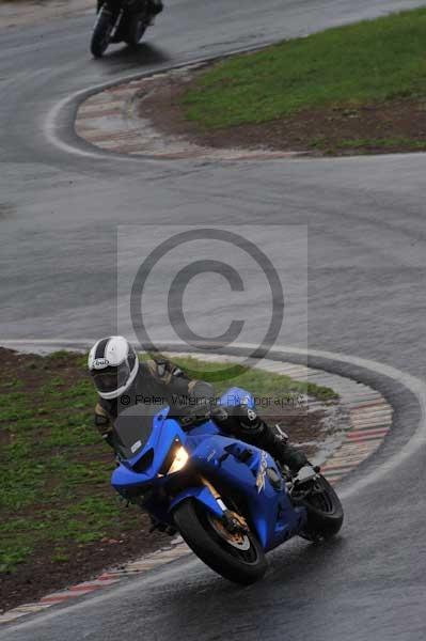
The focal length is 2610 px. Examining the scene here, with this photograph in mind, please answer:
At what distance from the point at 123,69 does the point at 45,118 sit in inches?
259

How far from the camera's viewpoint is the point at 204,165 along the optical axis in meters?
44.2

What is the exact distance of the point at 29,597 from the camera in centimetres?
1755

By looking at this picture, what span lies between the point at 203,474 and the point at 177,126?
113 ft

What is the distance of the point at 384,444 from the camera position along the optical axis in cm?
2122

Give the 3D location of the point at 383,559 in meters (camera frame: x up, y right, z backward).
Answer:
(-1.47, 1.05, -16.11)

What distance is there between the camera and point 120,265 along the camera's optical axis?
35.4 m

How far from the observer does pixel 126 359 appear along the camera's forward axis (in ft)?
54.1

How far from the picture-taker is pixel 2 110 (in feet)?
187

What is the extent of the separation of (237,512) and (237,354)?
11.8 meters

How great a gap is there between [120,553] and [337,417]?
5046 mm

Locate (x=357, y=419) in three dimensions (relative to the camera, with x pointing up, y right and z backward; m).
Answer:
(-0.87, 1.26, -22.87)

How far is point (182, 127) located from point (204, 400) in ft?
109

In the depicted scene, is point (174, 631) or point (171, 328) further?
point (171, 328)

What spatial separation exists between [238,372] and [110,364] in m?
10.4

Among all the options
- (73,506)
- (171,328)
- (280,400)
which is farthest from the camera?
(171,328)

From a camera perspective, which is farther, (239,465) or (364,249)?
(364,249)

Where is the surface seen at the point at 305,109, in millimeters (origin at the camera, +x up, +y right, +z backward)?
(3934, 1733, -48687)

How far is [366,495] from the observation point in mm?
18953

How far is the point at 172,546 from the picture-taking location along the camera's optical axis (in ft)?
61.3

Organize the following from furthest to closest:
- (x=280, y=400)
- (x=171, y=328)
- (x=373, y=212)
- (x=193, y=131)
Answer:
(x=193, y=131), (x=373, y=212), (x=171, y=328), (x=280, y=400)

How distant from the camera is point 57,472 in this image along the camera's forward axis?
22.3m
